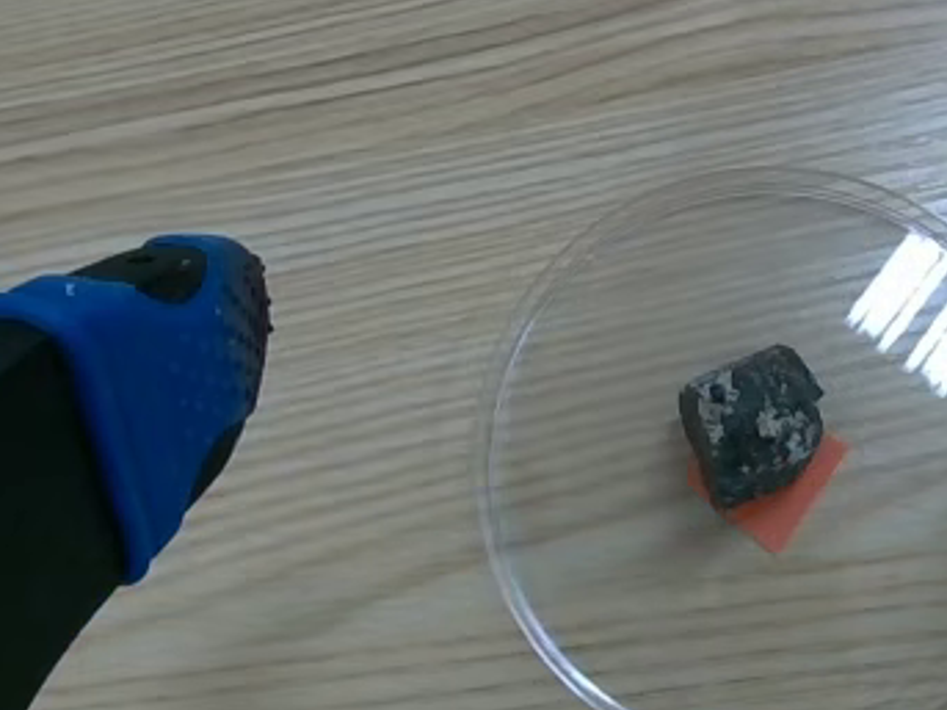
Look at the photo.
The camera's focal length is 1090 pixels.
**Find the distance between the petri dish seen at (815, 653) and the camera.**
~16.6 cm

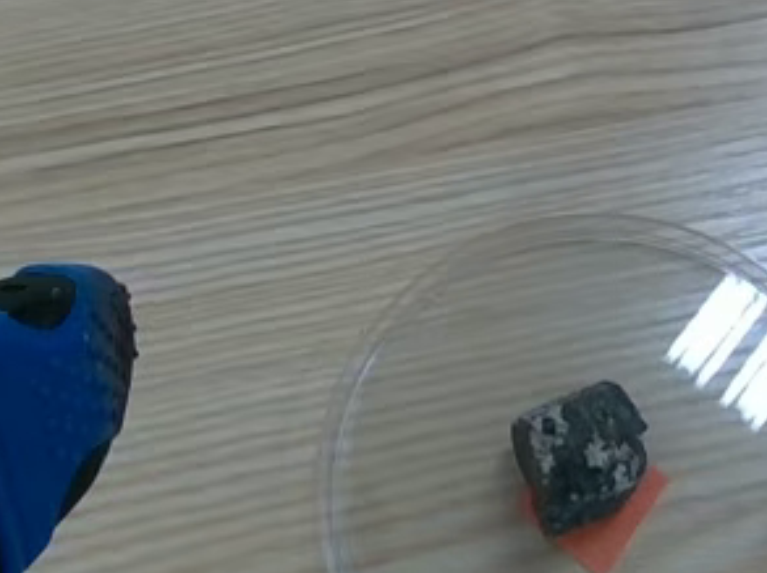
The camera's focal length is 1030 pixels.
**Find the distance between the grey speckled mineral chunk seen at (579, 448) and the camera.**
~16.4 cm

